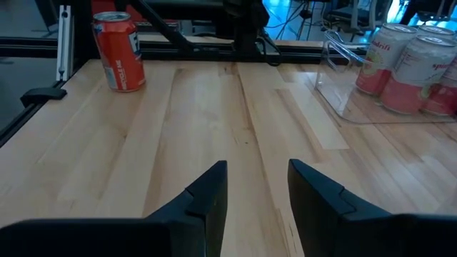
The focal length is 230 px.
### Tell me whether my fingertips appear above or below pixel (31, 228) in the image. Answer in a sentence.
In the image, the fingertips are above pixel (31, 228).

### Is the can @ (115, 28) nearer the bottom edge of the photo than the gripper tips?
No.

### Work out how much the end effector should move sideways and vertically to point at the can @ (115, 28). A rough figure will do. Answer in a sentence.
The horizontal and vertical correction to target the can @ (115, 28) is 19 cm to the left and 8 cm up.

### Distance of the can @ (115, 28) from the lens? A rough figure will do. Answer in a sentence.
Judging by eye, the can @ (115, 28) is 35 cm from the camera.

